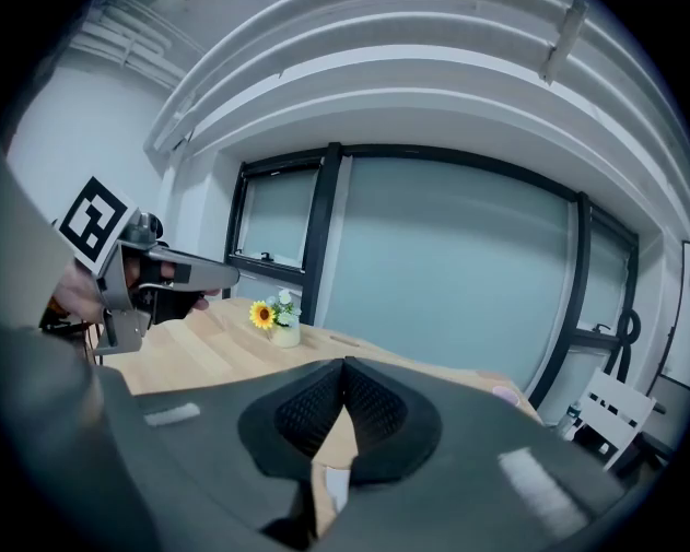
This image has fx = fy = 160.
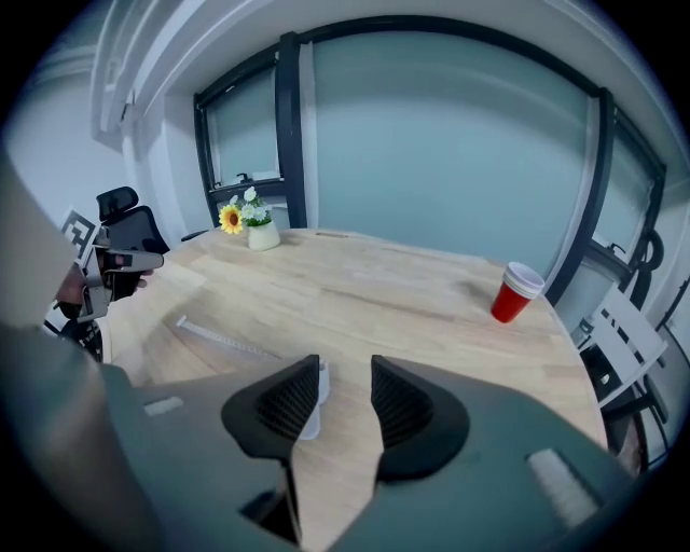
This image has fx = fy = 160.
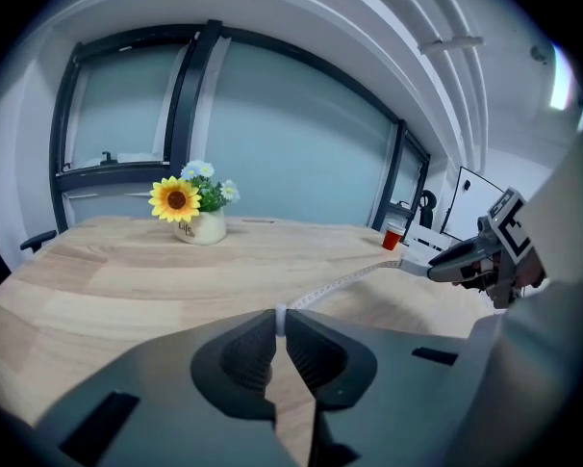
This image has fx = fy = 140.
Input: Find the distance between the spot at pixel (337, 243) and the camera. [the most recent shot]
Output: 477 mm
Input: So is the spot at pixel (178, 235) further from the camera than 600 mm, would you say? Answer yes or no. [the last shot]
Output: No
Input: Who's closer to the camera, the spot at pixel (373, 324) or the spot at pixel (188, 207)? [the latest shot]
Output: The spot at pixel (373, 324)
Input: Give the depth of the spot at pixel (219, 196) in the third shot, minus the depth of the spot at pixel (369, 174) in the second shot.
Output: -460 mm
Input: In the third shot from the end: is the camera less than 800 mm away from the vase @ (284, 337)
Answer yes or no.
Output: Yes
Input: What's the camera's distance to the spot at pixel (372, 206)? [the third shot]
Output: 1357 mm
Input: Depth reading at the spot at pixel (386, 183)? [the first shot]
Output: 876 mm
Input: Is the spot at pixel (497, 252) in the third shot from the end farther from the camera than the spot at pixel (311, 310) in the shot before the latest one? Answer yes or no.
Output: Yes
